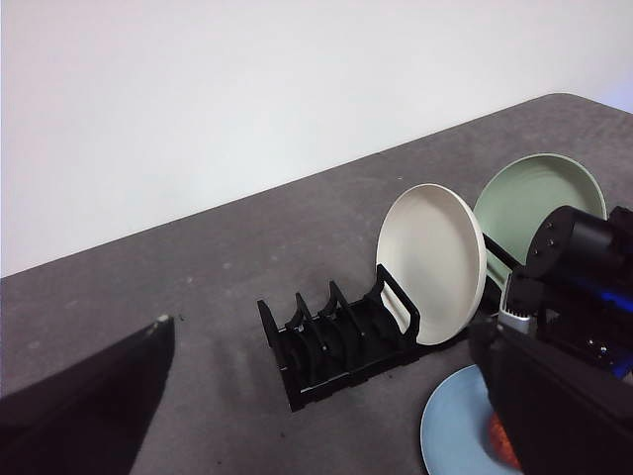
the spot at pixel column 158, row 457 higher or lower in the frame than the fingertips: Lower.
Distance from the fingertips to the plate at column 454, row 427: 6cm.
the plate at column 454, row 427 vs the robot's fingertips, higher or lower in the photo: Lower.
